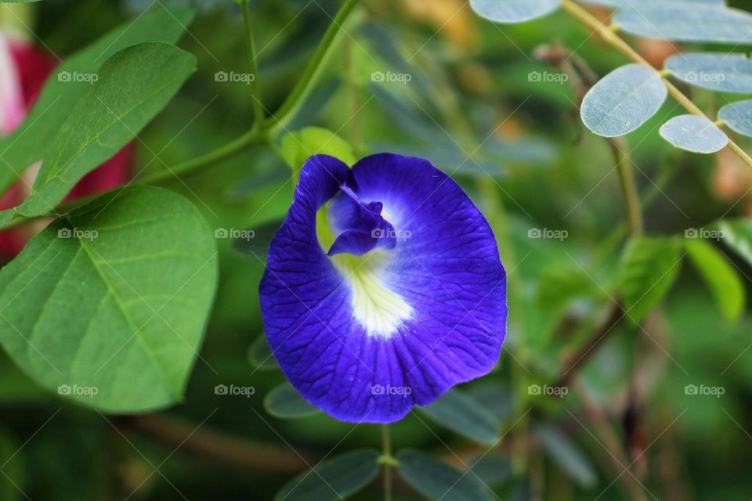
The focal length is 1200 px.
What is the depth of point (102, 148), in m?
0.188
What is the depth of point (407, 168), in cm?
19.8
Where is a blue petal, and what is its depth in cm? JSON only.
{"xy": [382, 290], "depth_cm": 19.4}
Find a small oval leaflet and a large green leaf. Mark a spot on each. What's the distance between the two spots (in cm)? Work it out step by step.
Small oval leaflet: pixel (623, 100), depth: about 20.3 cm
Large green leaf: pixel (108, 117), depth: about 18.9 cm
Gap across the image: about 8.4 cm
Depth gap = 20.3 - 18.9 = 1.4 cm
Straight-line distance = sqrt(gap across the image^2 + depth gap^2) = sqrt(8.4^2 + 1.4^2) = 8.5 cm
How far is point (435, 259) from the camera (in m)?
0.194
